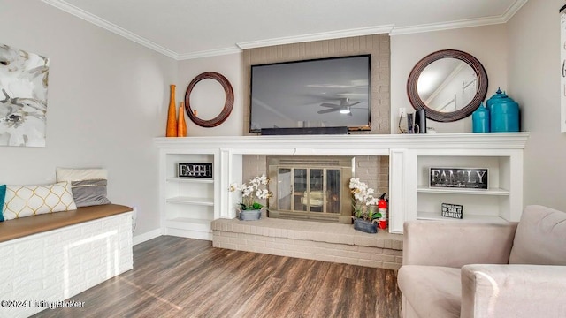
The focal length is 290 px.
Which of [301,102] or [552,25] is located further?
[301,102]

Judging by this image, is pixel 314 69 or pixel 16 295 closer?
pixel 16 295

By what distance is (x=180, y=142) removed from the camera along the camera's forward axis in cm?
350

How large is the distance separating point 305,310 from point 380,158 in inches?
71.2

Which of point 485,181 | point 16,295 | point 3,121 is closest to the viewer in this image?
point 16,295

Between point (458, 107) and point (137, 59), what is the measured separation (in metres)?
3.56

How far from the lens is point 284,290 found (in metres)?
2.21

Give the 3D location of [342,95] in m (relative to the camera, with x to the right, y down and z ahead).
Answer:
(0.66, -0.70, 3.16)

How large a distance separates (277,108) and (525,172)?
245 cm

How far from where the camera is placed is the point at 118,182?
3.10 metres

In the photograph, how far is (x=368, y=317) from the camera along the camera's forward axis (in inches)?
72.5

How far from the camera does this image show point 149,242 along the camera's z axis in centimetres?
336

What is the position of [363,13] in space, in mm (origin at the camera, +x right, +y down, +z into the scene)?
(769, -1383, 2713)

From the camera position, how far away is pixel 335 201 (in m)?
3.26

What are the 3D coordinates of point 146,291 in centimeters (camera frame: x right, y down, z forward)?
(-104, 102, 218)

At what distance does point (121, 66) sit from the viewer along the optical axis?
3.12 metres

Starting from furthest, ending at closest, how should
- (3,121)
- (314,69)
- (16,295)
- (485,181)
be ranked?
(314,69) > (485,181) > (3,121) > (16,295)

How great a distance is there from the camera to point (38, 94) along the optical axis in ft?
7.76

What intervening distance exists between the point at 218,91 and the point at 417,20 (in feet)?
7.88

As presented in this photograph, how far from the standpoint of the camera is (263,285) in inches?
90.2

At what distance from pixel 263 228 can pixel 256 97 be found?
5.16ft

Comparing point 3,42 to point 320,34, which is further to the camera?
point 320,34

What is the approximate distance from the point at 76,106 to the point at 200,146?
125 centimetres
